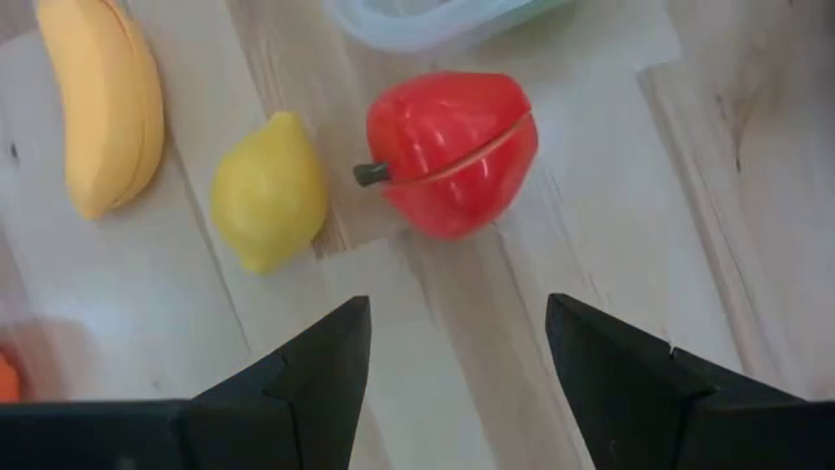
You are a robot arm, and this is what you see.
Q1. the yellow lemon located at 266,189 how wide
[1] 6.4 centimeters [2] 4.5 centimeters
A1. [2]

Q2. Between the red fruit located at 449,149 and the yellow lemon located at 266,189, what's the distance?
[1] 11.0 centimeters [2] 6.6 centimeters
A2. [2]

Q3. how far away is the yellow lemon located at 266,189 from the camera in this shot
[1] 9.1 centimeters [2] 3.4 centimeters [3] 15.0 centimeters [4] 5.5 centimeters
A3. [3]

